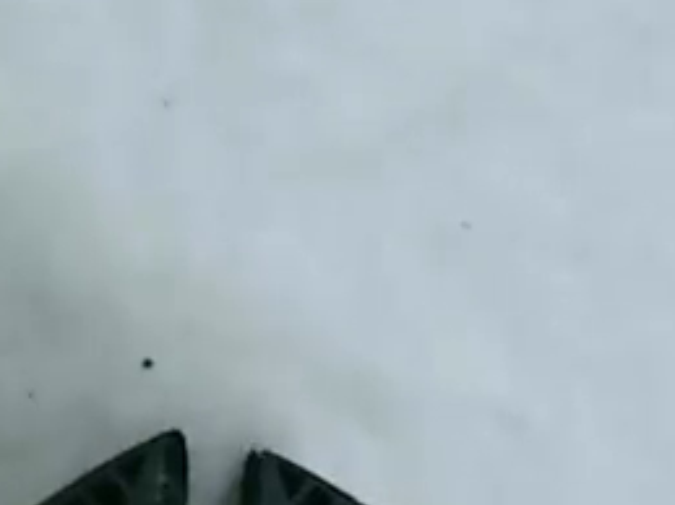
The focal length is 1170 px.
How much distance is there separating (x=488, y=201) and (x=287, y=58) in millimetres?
28

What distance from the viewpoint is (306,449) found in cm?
14.0

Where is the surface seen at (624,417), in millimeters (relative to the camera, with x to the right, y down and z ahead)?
(35, 20, 143)

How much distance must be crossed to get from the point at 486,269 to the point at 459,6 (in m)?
0.030

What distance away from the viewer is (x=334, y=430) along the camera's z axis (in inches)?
5.51

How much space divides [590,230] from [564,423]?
0.023 m

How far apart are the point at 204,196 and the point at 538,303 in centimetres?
4.1

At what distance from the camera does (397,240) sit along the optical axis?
0.138m

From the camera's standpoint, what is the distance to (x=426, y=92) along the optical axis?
5.36 inches

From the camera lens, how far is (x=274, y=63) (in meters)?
0.134

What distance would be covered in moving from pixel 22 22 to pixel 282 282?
4.1 centimetres

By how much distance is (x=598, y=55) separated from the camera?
0.450 ft

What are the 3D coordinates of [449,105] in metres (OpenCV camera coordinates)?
(0.013, -0.017, 0.136)

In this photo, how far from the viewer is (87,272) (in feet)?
0.443

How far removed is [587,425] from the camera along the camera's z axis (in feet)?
0.468

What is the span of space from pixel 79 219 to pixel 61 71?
0.017 m

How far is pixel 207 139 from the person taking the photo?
0.134 m

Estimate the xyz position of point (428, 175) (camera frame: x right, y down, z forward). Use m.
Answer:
(0.010, -0.009, 0.137)
